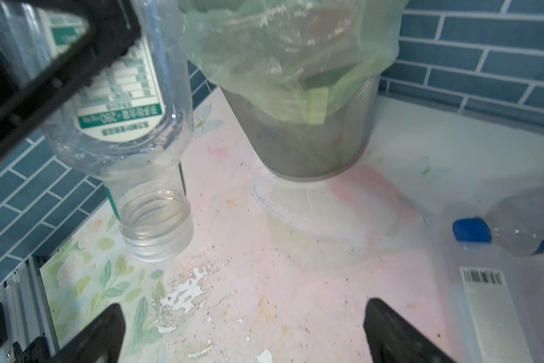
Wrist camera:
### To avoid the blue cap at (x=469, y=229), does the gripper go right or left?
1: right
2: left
2

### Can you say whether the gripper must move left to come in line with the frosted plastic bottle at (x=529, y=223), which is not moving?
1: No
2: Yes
1

